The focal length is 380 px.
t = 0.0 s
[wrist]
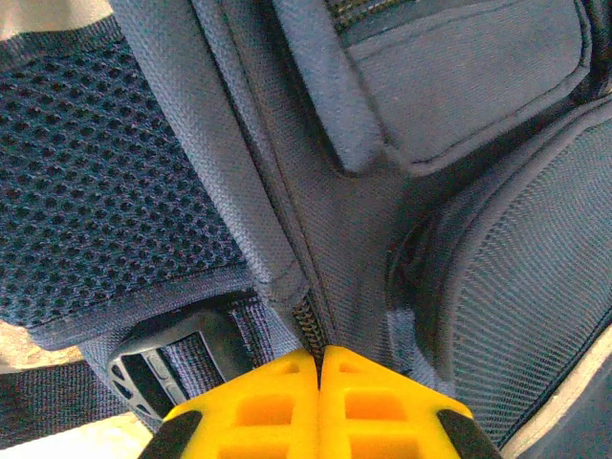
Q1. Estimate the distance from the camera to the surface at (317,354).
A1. Around 85 mm.

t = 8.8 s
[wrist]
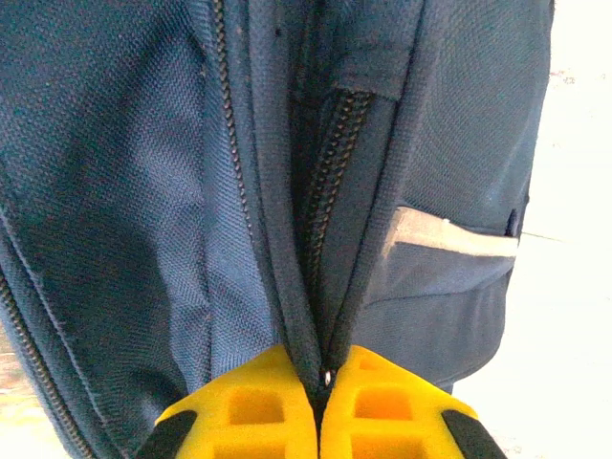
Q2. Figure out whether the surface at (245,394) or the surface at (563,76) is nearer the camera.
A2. The surface at (245,394).

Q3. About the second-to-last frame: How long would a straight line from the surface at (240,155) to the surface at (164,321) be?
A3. Around 64 mm.

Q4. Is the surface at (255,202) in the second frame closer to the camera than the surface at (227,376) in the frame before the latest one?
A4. Yep.

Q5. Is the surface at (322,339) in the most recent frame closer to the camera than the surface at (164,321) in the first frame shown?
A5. Yep.

